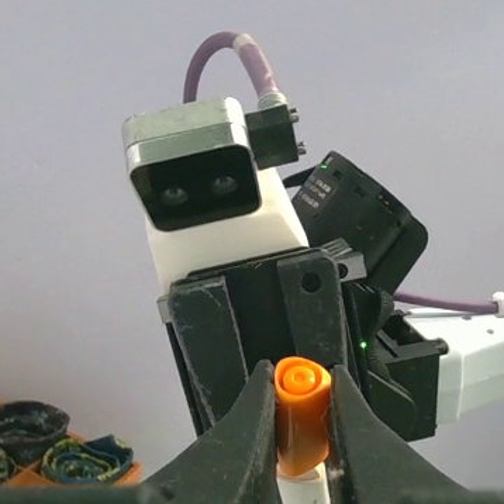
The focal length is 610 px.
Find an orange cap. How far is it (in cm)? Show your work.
Location: (303, 378)
Edges: (303, 358), (303, 472)
Apparent size = 472 - 358 = 114 px
Real size ≈ 2.5 cm
Distance from the camera = focal length * real size / apparent size = 610 * 2.5 / 114 = 13.4 cm
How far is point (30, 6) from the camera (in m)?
0.65
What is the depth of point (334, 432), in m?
0.11
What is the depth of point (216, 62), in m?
0.66
